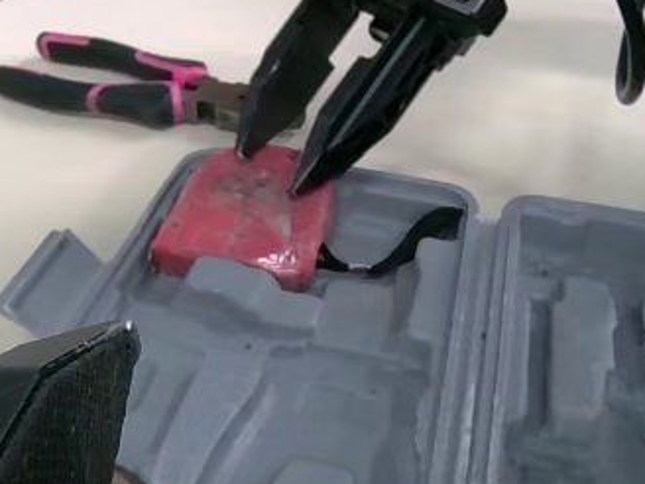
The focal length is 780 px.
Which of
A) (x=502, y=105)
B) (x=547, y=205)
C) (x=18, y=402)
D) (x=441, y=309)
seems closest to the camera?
(x=18, y=402)

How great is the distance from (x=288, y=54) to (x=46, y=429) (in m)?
0.244

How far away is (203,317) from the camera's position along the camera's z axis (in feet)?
0.855

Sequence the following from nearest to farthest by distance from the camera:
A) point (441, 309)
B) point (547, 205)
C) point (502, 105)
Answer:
point (441, 309) < point (547, 205) < point (502, 105)

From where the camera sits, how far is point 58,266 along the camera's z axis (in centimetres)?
25.4

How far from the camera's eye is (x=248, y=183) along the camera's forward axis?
0.302 metres

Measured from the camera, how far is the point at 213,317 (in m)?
0.260

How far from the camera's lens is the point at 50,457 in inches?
2.83

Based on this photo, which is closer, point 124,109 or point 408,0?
point 408,0

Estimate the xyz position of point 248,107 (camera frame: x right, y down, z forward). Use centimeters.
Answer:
(-2.9, -5.2, 30.2)

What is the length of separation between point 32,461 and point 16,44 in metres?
0.419

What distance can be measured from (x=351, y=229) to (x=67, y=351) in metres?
0.224

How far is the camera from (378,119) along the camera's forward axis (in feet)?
0.940

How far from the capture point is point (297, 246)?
0.912ft

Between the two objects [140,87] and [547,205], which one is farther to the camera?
[140,87]

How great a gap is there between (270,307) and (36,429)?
193mm

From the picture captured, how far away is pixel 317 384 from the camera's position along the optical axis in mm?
242

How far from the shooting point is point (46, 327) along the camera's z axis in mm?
240

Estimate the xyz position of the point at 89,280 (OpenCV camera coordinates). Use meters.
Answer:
(-0.077, 0.013, 0.256)

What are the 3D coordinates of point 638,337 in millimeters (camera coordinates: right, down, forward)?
(107, 32, 259)

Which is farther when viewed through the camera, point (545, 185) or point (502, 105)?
point (502, 105)

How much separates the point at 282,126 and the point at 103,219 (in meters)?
0.082

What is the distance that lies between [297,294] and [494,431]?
0.086 m
